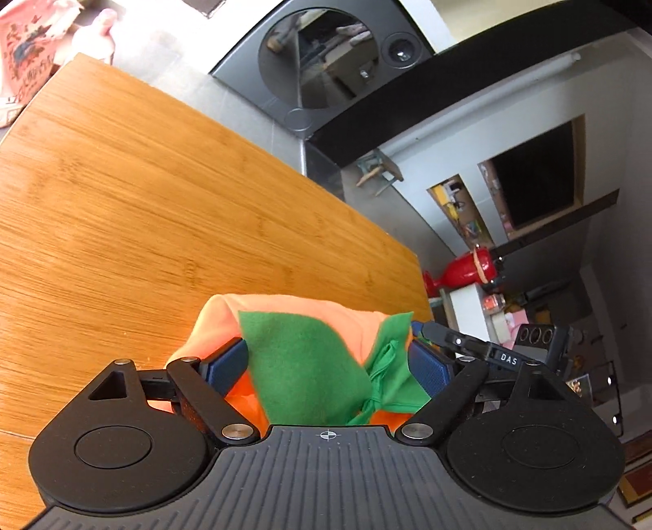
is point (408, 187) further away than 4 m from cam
No.
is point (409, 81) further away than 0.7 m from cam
Yes.
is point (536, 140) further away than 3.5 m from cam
No.
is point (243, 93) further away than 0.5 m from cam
Yes.
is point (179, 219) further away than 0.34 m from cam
No.
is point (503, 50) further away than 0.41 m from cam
Yes.
